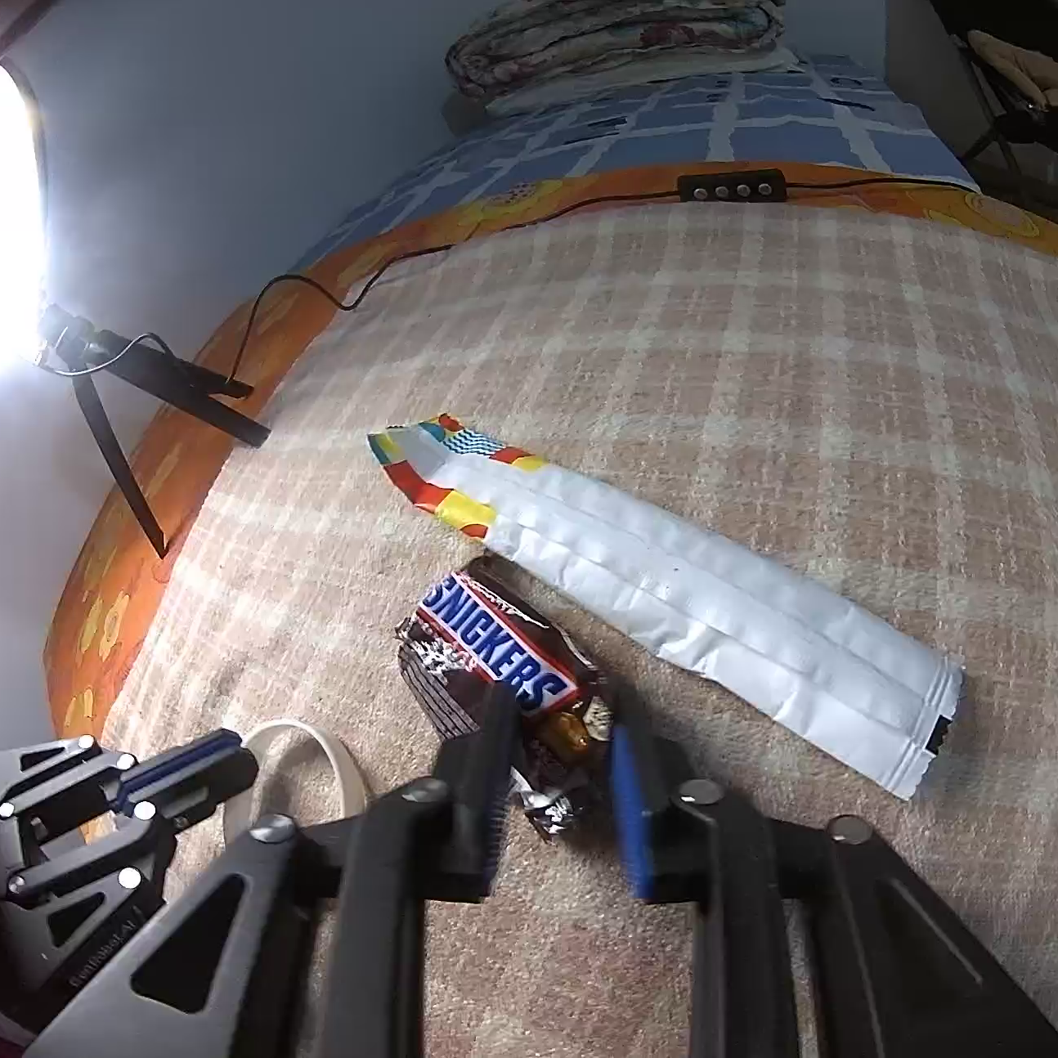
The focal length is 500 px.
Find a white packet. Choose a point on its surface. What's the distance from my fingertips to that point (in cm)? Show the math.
Where the fingertips would meet: at (556, 702), depth ~ 12.9 cm
White packet: at (712, 617), depth ~ 11.5 cm
Forward = object depth - fingertip depth = 11.5 - 12.9 = -1.4 cm
Right of the fingertips ~ 3.7 cm
Down from the fingertips ~ -2.4 cm
Distance = sqrt(forward**2 + right**2 + down**2) = sqrt((-1.4)**2 + 3.7**2 + (-2.4)**2) = 4.6 cm
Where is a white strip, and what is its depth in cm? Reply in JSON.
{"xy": [320, 756], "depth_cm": 15.4}
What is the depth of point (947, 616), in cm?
10.4
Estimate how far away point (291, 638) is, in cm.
18.5
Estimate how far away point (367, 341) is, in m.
0.283
